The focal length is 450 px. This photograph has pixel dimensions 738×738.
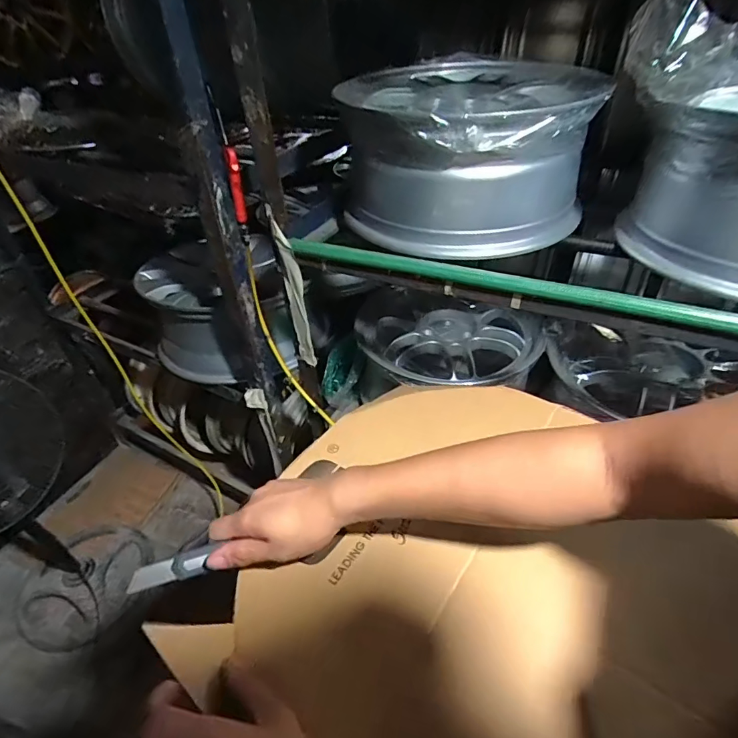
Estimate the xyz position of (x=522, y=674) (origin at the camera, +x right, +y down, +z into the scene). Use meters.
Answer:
(0.124, 0.247, 0.360)

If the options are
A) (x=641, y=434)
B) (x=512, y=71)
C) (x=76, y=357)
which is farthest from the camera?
(x=76, y=357)

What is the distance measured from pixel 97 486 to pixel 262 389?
1290 millimetres

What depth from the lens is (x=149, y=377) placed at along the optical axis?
1749mm

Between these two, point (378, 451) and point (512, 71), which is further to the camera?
point (512, 71)

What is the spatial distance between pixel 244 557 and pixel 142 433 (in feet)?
6.221

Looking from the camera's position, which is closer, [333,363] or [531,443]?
[531,443]

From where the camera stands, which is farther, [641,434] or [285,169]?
[285,169]

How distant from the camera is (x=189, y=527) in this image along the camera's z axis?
1765 millimetres

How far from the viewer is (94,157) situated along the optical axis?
119.9cm

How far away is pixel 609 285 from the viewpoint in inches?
48.45

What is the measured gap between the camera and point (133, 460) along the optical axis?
6.871 ft

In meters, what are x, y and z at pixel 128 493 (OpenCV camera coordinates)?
(-1.023, 0.528, 1.894)

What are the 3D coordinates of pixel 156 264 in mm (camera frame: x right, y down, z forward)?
(-638, -314, 1338)

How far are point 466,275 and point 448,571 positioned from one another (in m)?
0.416

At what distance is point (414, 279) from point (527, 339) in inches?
19.22

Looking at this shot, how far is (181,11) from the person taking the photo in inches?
26.20

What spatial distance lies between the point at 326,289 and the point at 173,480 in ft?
3.591

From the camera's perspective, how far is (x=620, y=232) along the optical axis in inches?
28.91

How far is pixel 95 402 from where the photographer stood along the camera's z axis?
6.385 feet

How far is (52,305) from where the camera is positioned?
65.22 inches

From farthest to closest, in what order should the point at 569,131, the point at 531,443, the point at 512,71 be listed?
the point at 512,71 > the point at 569,131 > the point at 531,443

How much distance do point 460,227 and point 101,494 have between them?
1.885 metres
